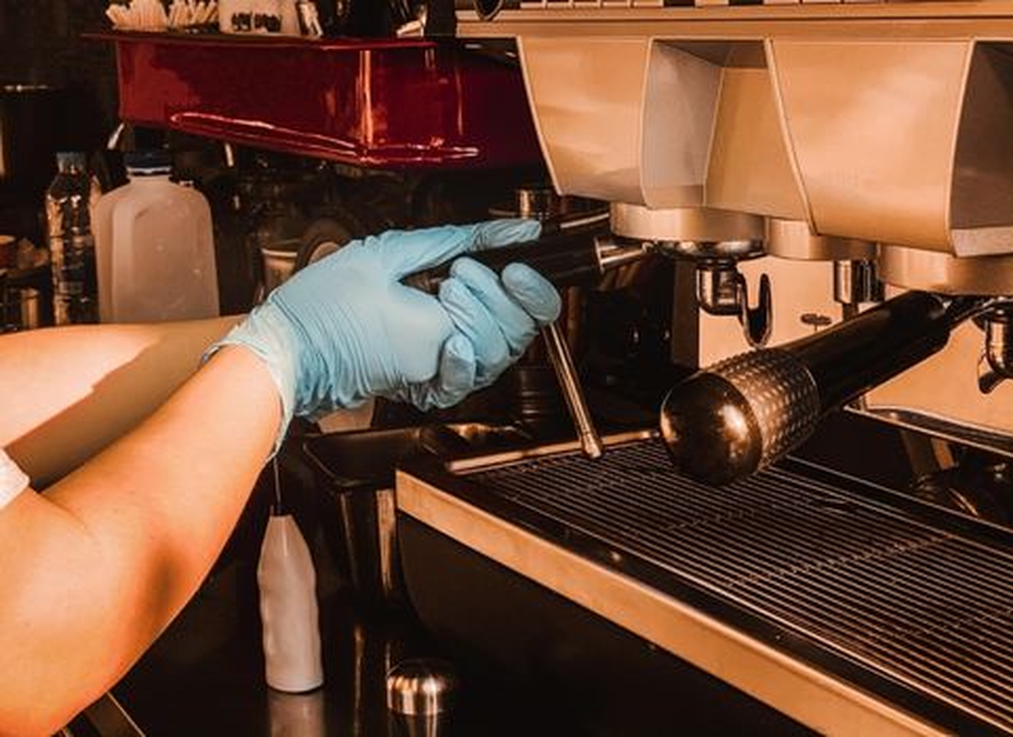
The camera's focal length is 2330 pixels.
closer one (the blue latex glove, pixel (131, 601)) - pixel (131, 601)
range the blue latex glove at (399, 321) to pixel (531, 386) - 24 cm
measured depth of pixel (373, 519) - 128 cm
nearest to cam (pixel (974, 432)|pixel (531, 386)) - pixel (974, 432)
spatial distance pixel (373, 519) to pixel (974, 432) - 33 cm
